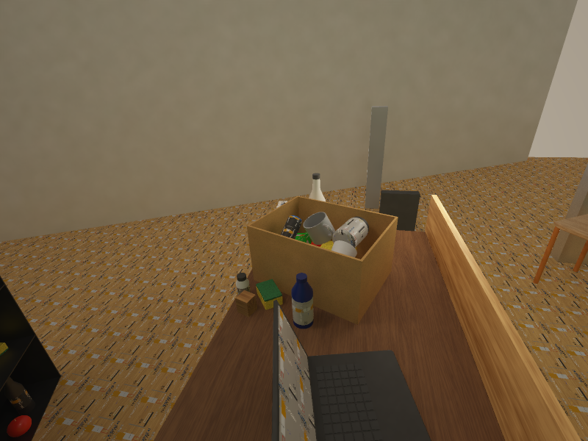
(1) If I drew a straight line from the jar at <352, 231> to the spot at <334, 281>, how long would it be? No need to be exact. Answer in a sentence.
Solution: As the crow flies, the jar at <352, 231> to the spot at <334, 281> is 0.17 m.
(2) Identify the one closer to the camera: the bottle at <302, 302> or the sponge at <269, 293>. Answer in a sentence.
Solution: Depth-wise, of the bottle at <302, 302> and the sponge at <269, 293>, the nearer is the bottle.
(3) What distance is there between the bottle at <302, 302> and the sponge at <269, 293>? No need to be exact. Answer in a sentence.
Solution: Between the bottle at <302, 302> and the sponge at <269, 293>, the distance is 0.16 m.
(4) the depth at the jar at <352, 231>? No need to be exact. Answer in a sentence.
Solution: The range from the camera to the jar at <352, 231> is 0.90 m.
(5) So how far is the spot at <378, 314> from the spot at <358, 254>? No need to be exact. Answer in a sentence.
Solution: The segment joining the spot at <378, 314> and the spot at <358, 254> has a length of 0.28 m.
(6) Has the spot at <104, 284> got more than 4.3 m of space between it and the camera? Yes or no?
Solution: no
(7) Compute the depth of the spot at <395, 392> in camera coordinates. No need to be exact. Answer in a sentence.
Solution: The z-distance from the camera to the spot at <395, 392> is 0.65 m.
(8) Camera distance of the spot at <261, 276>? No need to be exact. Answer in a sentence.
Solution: The z-distance from the camera to the spot at <261, 276> is 1.02 m.
